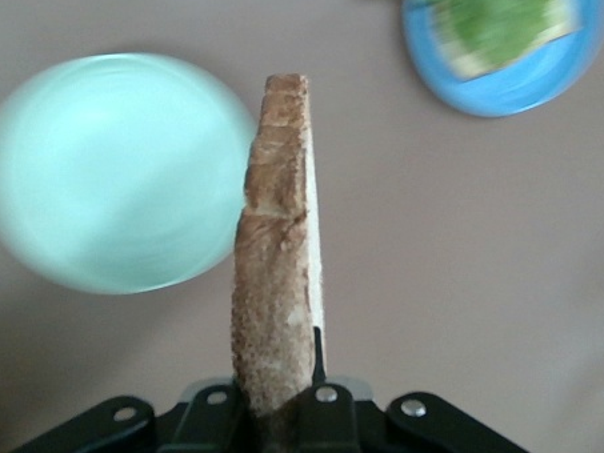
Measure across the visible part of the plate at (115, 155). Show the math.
Actual span ≈ 20.0 cm
Edges: (94, 290), (131, 53)
Apparent span = sqrt((131 - 94)^2 + (290 - 53)^2) = 240 px
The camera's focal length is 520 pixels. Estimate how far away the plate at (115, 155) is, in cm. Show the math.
Distance = focal length * actual span / apparent span = 520 * 20.0 / 240 = 43.3 cm
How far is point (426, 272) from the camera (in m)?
0.543
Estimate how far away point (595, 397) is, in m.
0.651
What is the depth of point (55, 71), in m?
0.393
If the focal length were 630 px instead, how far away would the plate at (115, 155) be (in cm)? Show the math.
Distance = focal length * actual span / apparent span = 630 * 20.0 / 240 = 52.5 cm
